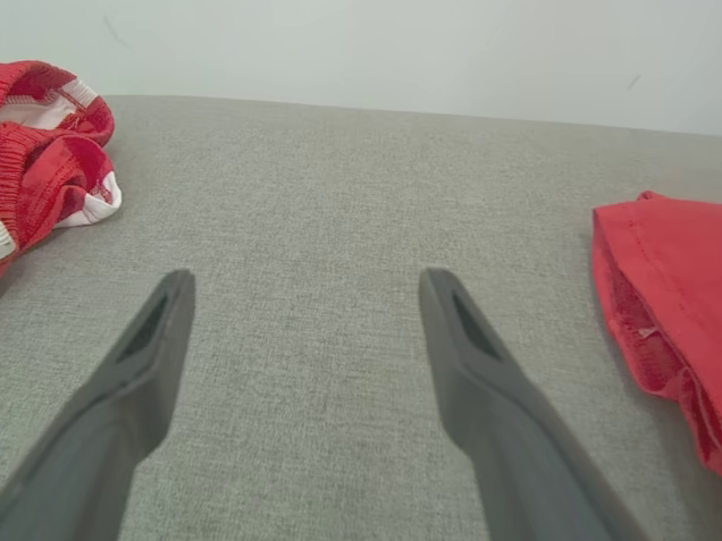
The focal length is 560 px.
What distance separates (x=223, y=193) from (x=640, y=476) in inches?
9.68

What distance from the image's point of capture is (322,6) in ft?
1.896

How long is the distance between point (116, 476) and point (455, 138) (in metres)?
0.376

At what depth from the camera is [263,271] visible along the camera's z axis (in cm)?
26.4

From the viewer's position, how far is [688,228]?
0.899 ft

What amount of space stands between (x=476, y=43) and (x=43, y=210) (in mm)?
482

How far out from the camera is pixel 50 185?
0.893 ft

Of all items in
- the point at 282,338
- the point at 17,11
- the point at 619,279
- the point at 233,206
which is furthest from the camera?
the point at 17,11

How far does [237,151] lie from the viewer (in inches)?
14.58

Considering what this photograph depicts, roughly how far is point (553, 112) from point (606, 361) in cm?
46.5

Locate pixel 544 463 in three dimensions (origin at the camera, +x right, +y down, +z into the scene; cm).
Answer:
(2.3, 2.4, 7.1)

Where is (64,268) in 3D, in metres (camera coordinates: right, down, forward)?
(-0.149, -0.001, 0.259)

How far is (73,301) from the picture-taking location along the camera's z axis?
0.796 feet

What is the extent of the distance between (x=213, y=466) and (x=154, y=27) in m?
0.557

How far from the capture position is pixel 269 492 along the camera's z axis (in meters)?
0.187

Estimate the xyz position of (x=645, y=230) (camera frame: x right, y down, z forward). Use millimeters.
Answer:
(135, -19, 277)

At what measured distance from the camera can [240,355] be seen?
0.740 ft

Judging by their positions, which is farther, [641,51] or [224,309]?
[641,51]

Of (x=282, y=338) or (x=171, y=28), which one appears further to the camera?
(x=171, y=28)

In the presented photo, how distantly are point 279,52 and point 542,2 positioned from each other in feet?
0.907

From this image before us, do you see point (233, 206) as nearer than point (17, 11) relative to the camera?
Yes

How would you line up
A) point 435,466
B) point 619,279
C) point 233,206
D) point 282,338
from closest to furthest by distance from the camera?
1. point 435,466
2. point 282,338
3. point 619,279
4. point 233,206

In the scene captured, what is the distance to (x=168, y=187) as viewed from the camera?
1.056 ft
